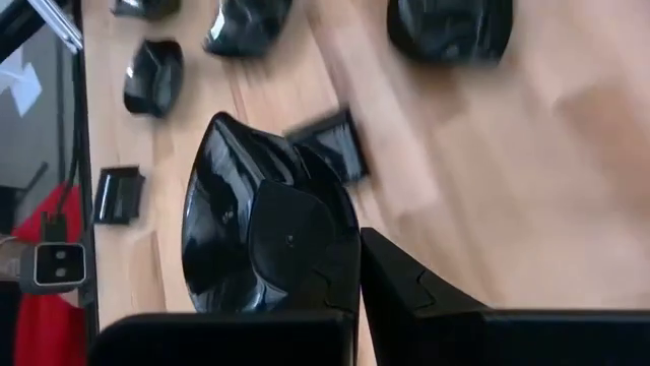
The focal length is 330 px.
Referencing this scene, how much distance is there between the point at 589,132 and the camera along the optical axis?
202 millimetres

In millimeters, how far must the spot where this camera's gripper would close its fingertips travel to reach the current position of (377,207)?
140

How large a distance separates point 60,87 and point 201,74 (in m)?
0.280

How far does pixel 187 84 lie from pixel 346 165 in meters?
0.223

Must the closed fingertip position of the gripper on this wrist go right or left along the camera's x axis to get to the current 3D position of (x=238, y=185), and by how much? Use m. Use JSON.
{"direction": "left", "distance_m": 0.049}

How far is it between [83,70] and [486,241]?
1.793 feet

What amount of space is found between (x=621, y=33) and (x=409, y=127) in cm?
14.1

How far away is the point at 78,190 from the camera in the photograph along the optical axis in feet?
1.290

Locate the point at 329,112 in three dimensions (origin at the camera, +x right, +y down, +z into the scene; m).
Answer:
(-0.001, -0.060, 0.280)

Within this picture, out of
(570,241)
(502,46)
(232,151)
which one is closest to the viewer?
(232,151)

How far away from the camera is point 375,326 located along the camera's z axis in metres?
0.082

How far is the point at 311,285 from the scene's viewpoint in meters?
0.067

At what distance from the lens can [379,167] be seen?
9.95 inches

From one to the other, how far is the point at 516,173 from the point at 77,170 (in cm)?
47.9

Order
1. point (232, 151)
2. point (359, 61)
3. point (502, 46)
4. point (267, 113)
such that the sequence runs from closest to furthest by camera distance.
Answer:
point (232, 151), point (502, 46), point (359, 61), point (267, 113)

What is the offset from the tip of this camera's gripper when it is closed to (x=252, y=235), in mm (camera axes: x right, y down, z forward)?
(-42, 2, 21)

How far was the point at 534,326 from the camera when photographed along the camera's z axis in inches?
1.37

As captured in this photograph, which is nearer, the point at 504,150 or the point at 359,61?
the point at 504,150

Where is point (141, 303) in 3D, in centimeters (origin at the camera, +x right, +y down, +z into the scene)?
(-18.4, 11.7, 31.8)

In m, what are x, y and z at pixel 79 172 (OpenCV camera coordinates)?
(-0.312, -0.014, 0.405)

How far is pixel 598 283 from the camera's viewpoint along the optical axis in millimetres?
186

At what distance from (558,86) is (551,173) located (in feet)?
0.191

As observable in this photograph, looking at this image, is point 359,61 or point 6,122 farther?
point 6,122

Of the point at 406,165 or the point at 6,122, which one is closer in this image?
the point at 406,165

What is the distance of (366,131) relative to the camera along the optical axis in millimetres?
263

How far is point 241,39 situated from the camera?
12.46 inches

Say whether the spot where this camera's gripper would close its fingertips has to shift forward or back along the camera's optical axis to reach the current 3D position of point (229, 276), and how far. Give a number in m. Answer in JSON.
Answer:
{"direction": "forward", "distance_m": 0.023}
